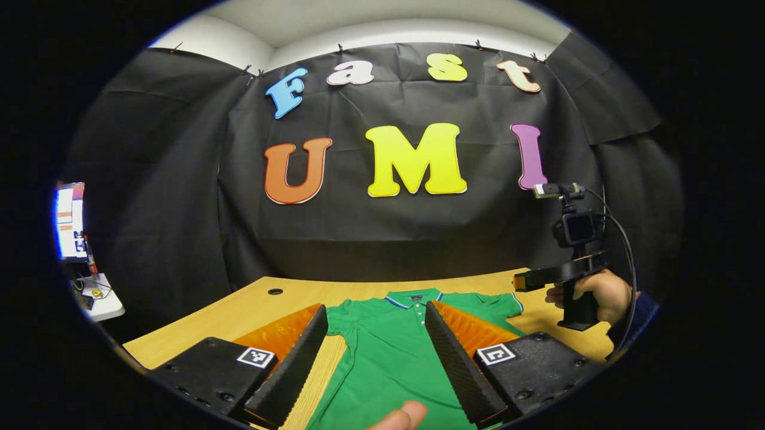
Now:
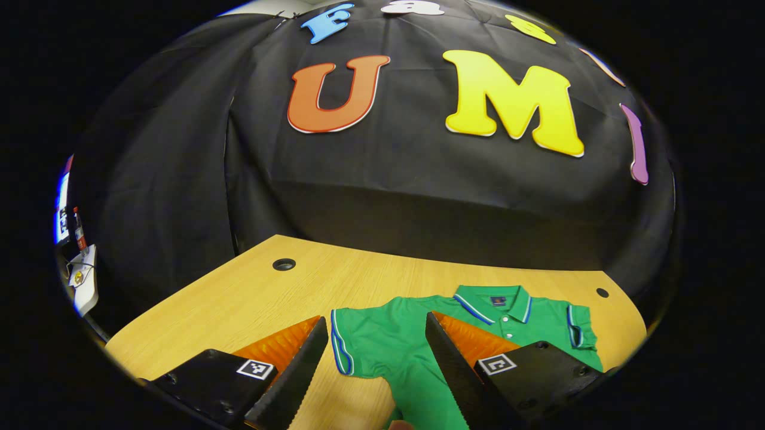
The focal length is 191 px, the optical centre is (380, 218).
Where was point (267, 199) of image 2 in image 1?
[254, 250]
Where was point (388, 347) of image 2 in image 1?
[343, 323]
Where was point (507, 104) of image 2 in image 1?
[406, 168]
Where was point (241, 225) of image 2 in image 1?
[234, 272]
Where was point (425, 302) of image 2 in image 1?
[366, 302]
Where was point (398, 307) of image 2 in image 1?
[348, 304]
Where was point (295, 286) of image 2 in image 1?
[283, 304]
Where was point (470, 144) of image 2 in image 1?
[384, 202]
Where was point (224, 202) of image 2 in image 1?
[220, 252]
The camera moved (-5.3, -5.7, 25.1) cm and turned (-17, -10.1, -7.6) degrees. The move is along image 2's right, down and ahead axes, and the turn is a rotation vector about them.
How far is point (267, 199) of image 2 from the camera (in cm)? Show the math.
In image 1: (254, 250)
Lens distortion: too large to triangulate
Estimated depth ≈ 54.9 cm
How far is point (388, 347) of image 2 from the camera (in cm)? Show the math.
In image 1: (343, 323)
Lens distortion: too large to triangulate
Estimated depth ≈ 21.0 cm
